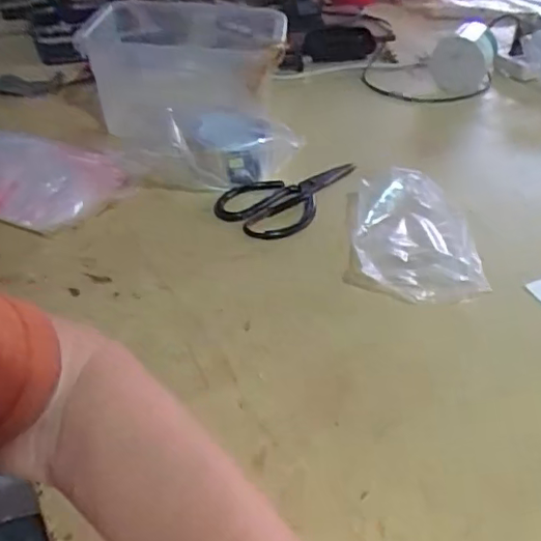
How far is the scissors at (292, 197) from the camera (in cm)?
71.1
